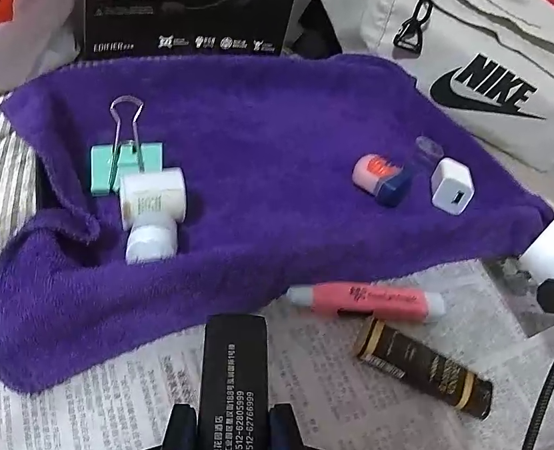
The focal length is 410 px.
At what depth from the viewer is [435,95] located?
406 mm

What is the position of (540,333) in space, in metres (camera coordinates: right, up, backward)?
(0.183, -0.062, -0.232)

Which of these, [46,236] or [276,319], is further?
[276,319]

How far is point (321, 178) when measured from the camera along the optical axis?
27.5cm

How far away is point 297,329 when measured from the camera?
0.19 metres

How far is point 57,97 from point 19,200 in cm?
8.5

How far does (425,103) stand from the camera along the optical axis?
1.205 feet

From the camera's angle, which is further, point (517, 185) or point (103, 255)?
point (517, 185)

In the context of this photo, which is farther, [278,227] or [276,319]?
[278,227]

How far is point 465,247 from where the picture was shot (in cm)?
24.7

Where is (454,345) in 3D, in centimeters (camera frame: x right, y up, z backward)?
(10.0, -6.2, -20.6)

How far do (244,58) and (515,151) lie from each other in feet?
1.08

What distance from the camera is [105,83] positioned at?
10.84 inches

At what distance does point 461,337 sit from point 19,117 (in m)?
0.30

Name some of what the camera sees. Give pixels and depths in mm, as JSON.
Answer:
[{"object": "newspaper", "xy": [23, 404], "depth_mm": 129}, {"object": "black bar", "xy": [229, 437], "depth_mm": 106}, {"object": "purple towel", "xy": [256, 130], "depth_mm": 302}]

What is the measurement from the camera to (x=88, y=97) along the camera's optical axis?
0.27 meters

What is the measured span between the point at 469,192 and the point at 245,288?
19.3 centimetres

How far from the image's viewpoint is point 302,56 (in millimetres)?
477
